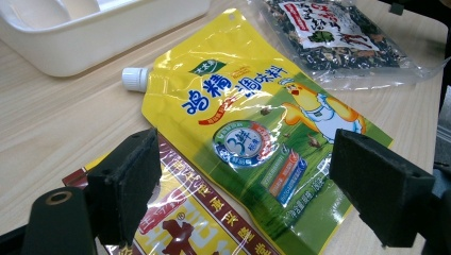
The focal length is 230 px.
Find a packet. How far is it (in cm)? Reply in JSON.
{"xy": [246, 116], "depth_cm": 17.7}
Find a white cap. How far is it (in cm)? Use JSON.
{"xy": [135, 75], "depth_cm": 19.2}
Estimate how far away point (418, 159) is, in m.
0.194
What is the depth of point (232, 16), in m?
0.241
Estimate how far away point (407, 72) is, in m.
0.275
